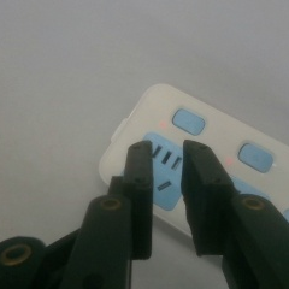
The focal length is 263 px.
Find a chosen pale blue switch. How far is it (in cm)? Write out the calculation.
Position in the image: (189, 121)
Endpoints: (174, 114), (203, 128)
Size in the image = sqrt((203 - 174)**2 + (128 - 114)**2) = 32 px
Actual size ~ 1.9 cm
Depth = focal length * actual size / size in the image = 263 * 1.9 / 32 = 15.6 cm
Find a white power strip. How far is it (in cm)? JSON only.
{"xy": [276, 186], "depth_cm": 14.0}
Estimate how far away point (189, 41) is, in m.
0.20
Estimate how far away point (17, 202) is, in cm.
17.5
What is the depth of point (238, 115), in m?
0.18
